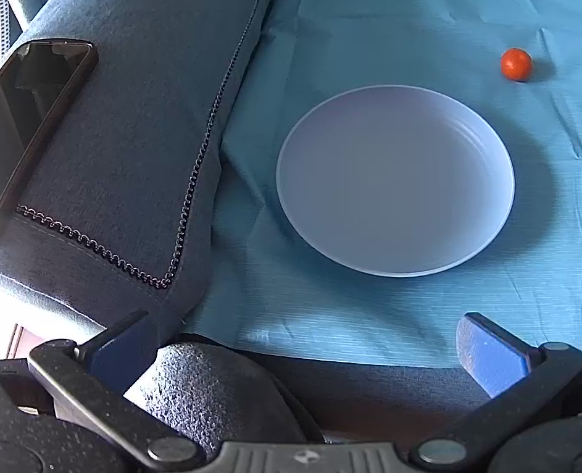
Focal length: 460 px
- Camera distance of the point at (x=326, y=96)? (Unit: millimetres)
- 451 millimetres
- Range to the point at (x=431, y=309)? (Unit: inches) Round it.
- 13 inches
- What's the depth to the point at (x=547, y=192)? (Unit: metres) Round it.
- 0.36 metres
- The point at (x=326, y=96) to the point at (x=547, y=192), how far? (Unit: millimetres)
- 237 millimetres
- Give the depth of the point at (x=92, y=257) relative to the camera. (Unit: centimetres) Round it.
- 25 centimetres
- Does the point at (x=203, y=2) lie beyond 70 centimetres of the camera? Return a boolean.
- false
